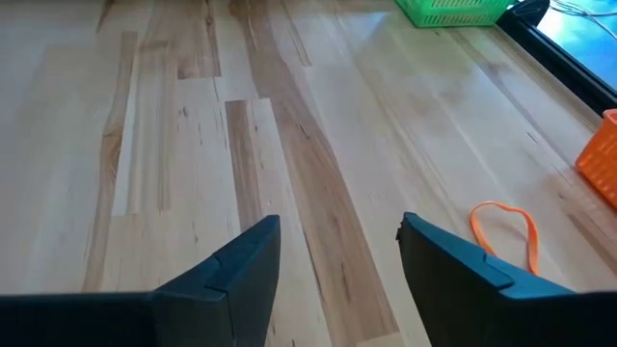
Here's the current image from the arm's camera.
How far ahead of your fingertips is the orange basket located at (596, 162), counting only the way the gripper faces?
16.5 centimetres.

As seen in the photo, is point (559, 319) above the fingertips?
No.

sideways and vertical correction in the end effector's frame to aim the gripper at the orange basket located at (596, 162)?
Right by 23.8 centimetres / down by 3.2 centimetres.

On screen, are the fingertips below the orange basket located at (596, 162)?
Yes.

